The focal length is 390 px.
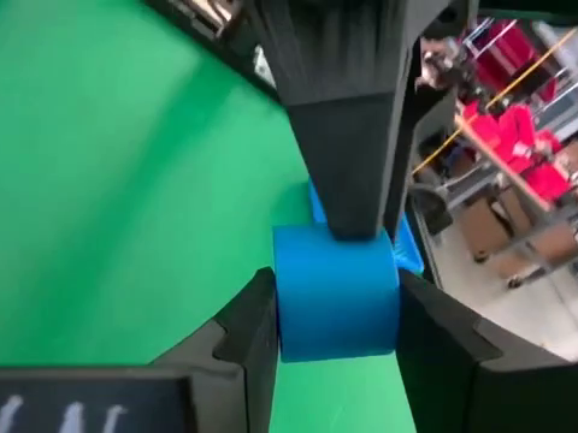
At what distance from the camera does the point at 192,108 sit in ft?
1.351

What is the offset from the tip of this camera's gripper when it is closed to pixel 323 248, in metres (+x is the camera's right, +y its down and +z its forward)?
(-0.003, -0.011, -0.016)

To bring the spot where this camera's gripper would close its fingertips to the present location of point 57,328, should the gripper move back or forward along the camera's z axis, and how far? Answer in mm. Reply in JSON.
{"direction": "forward", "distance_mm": 98}

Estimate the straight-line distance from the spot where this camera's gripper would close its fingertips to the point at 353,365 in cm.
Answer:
26.6

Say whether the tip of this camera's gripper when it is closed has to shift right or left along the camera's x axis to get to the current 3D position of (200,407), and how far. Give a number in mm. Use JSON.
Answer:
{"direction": "left", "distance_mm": 21}

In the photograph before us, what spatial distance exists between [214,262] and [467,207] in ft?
11.890

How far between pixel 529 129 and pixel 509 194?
1.000 m

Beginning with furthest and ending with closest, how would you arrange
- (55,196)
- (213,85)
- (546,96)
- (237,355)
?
(546,96) > (213,85) > (55,196) > (237,355)

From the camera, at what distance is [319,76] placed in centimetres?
7.9

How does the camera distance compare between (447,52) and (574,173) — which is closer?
(447,52)

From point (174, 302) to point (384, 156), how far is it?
0.706 feet

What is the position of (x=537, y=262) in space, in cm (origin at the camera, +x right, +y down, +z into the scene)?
(215.2, 40.1, 332.4)

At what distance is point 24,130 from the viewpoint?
0.864 ft

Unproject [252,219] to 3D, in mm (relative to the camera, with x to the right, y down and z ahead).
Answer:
(-35, 3, 372)

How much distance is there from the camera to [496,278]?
11.188 feet

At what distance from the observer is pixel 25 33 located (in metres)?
0.313

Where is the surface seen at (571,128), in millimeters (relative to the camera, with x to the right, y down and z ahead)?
(2928, -918, 3972)

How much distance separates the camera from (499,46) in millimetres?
3763

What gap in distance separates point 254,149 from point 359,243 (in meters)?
0.367

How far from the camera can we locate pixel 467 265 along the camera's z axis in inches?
123.11

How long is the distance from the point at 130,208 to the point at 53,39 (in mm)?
177

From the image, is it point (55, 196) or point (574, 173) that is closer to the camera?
point (55, 196)

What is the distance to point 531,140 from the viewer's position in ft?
8.209

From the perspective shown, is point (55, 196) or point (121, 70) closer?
point (55, 196)

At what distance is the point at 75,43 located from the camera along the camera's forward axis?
0.347 m

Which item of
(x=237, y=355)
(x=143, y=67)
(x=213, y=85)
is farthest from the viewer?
(x=213, y=85)

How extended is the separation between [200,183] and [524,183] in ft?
9.485
